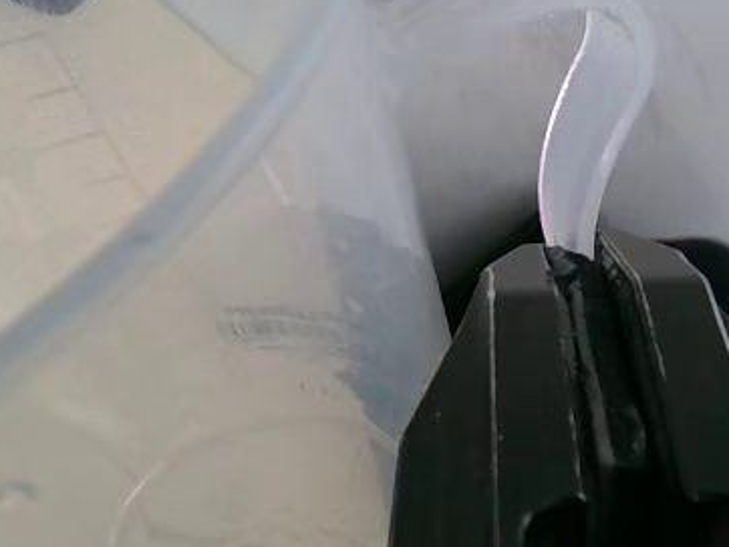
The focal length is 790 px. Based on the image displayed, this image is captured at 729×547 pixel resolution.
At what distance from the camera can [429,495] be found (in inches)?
2.31

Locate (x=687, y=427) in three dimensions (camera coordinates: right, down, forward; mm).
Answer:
(24, 12, 57)

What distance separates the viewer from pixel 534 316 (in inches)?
2.72

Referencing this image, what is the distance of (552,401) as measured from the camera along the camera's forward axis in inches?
2.39

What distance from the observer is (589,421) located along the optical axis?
0.06 meters

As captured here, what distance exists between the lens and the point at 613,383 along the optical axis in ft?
0.21

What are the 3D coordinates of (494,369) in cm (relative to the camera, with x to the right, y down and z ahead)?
(1.1, 0.8, 6.5)

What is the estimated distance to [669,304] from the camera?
67 mm

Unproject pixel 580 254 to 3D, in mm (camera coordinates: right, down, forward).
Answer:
(22, -2, 79)

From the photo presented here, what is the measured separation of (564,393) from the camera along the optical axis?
2.41 inches

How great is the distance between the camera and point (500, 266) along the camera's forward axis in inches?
3.17

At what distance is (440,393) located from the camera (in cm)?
6.5
